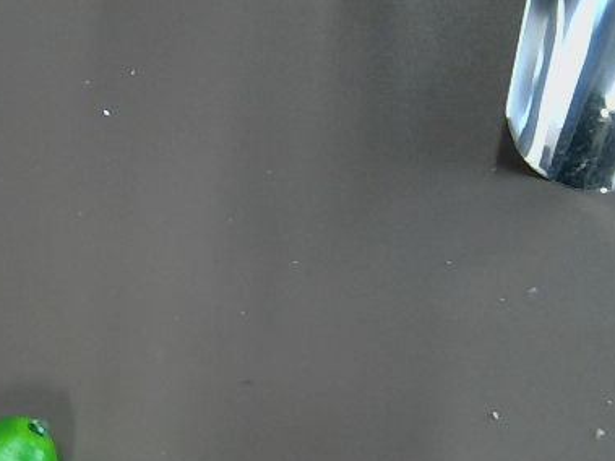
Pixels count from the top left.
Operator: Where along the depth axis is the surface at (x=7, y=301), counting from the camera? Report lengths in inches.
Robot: About 14.1 inches.
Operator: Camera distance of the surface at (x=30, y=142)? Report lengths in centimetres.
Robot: About 36.9 centimetres.
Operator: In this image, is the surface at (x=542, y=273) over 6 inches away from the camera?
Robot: Yes
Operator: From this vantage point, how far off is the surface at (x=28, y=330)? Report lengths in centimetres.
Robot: The surface at (x=28, y=330) sits about 35.5 centimetres away.
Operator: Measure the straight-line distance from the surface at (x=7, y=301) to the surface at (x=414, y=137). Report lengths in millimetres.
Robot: Around 211 millimetres, point to point.
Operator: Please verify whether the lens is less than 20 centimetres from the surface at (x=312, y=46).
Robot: No
